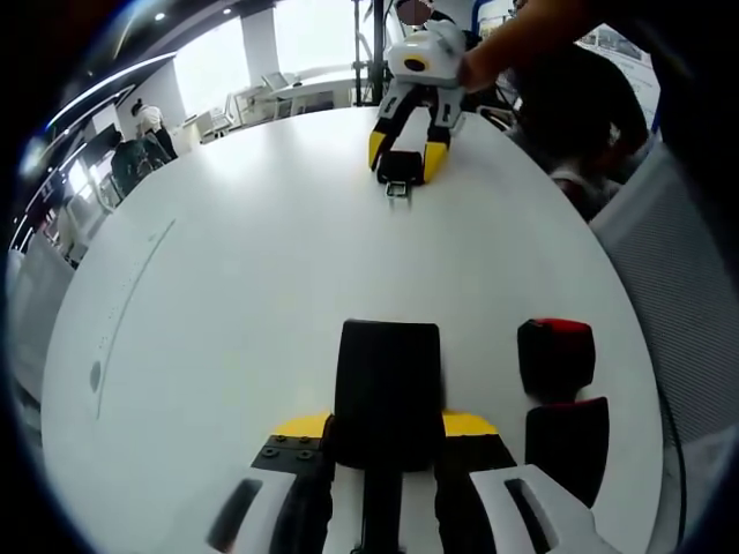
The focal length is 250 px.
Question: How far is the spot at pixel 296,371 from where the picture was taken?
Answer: about 0.147 metres

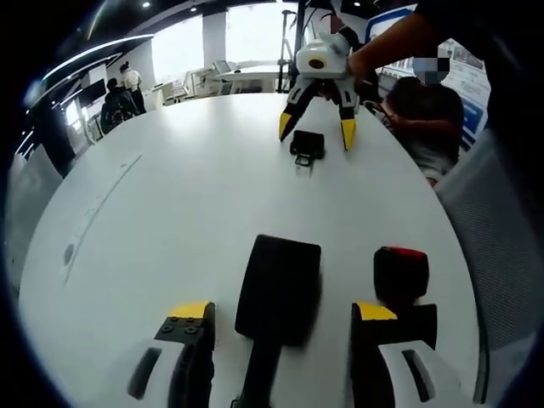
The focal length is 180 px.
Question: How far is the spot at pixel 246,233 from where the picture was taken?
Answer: about 0.177 metres

